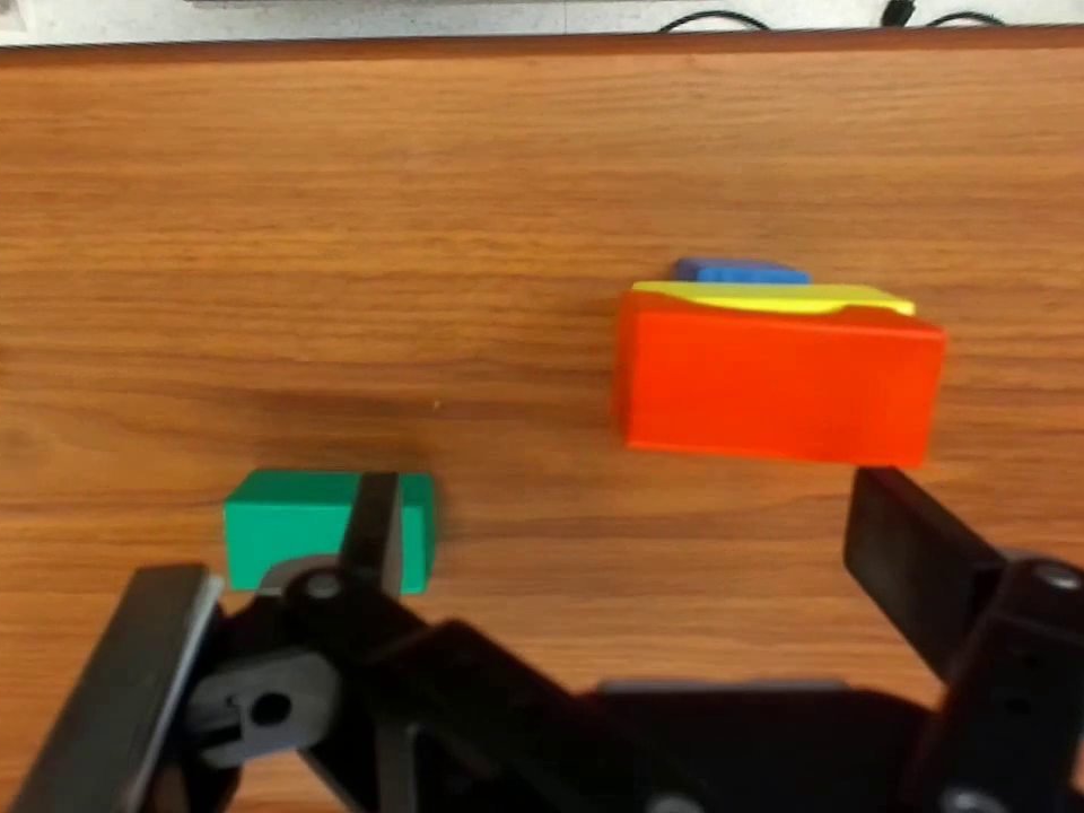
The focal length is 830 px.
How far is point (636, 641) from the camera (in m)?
0.29
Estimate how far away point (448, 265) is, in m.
0.25
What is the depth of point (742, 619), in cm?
28.1
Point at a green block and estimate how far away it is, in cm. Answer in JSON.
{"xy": [286, 512], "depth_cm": 24.2}
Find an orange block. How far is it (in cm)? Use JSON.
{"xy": [742, 382], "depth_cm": 16.9}
